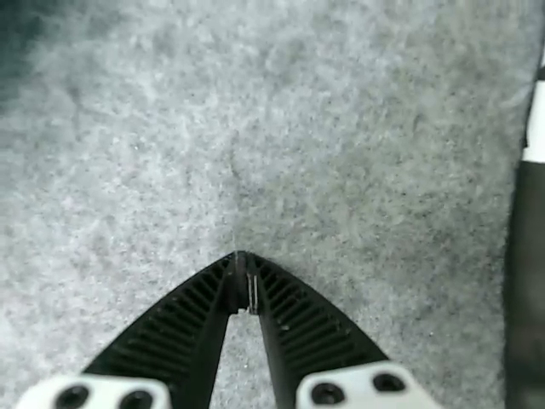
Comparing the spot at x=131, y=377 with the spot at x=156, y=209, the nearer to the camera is the spot at x=131, y=377.
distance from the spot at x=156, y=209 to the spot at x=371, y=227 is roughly 6.9 cm
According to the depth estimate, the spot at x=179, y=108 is 11.5 cm from the camera.
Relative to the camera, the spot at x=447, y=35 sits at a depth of 10.9 cm.
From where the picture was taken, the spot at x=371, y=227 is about 12.3 cm away.
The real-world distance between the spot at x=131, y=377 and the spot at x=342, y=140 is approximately 8.3 cm.
